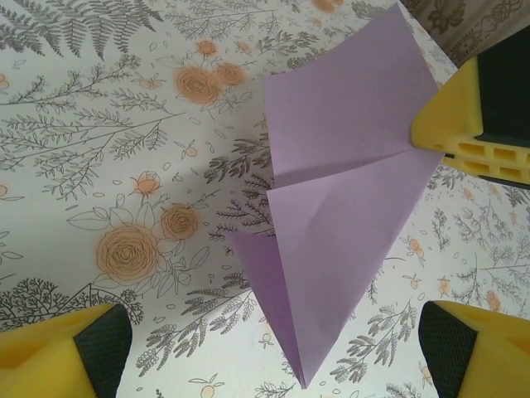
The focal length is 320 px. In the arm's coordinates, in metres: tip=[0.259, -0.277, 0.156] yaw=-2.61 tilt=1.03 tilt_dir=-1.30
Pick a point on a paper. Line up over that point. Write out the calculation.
Paper: pixel (352, 177)
Where the gripper would land: (188, 356)
Gap right in the picture ~ 0.050 m
Gap up in the picture ~ 0.071 m
Picture right, in the arm's axes = (cos(yaw), sin(yaw)) = (cos(-2.61), sin(-2.61)) = (-0.862, -0.507)
Picture up, in the arm's axes = (-sin(yaw), cos(yaw)) = (0.507, -0.862)
Move = gap right * picture right + gap up * picture up = 0.050 * (-0.862, -0.507) + 0.071 * (0.507, -0.862) = (-0.007, -0.087) m
New position = tip + move = (0.259, -0.277) + (-0.007, -0.087) = (0.252, -0.364) m
Distance to move = sqrt((-0.007)**2 + (-0.087)**2) = 0.087 m
Lined up to begin with (within 0.02 m)? 0.087 >= 0.02, so no
